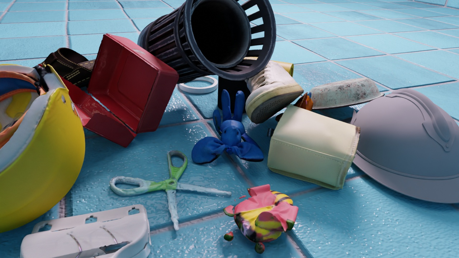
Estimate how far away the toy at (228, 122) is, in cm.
54.7
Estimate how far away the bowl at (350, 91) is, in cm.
66.7
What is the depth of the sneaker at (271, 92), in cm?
57.7
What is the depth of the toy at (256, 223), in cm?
40.1
